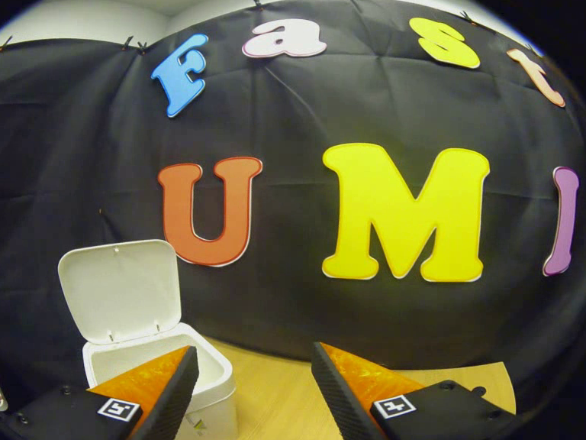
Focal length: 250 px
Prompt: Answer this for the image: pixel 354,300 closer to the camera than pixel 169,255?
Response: no

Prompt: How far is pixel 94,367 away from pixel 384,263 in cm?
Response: 57.8 centimetres

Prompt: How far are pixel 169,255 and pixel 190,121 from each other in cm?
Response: 46.3 centimetres

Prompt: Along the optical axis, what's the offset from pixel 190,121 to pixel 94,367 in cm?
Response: -37.7 centimetres

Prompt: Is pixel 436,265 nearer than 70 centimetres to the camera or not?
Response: yes

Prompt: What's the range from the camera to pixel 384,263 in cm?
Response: 46.9 centimetres

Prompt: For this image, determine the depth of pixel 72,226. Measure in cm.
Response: 45.2 centimetres

